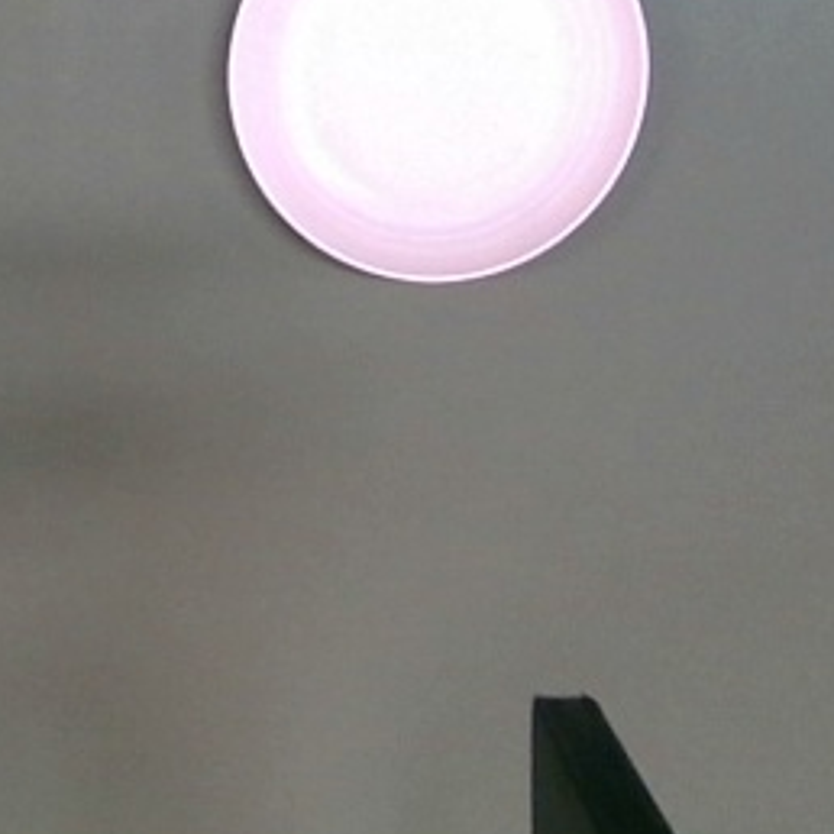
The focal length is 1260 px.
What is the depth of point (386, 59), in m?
0.601
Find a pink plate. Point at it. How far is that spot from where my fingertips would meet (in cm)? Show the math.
Where the fingertips would meet: at (164, 722), depth ≈ 16.4 cm
Pink plate: at (438, 75), depth ≈ 60.2 cm
Forward = object depth - fingertip depth = 60.2 - 16.4 = 43.8 cm
Right of the fingertips ≈ 10.3 cm
Down from the fingertips ≈ -15.2 cm
Total distance = √(forward² + right² + down²) = √(43.8² + 10.3² + (-15.2)²) = 47.5 cm
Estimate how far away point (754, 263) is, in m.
0.625
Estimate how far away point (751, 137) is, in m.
0.614
